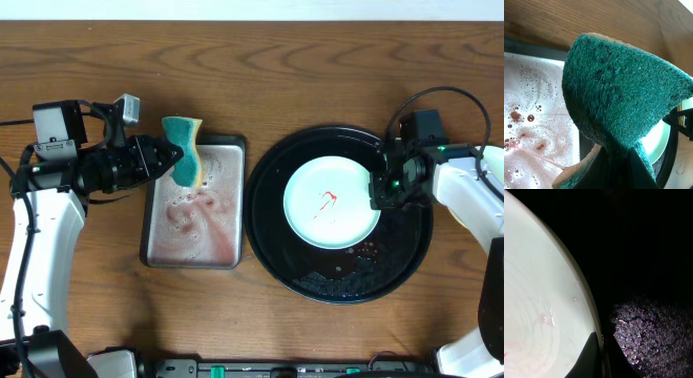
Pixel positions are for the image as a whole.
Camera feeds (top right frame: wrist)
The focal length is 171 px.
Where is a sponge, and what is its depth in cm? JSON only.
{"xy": [621, 94], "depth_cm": 7.9}
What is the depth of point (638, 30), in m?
0.454
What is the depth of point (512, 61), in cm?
21.7
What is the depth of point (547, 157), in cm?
24.2
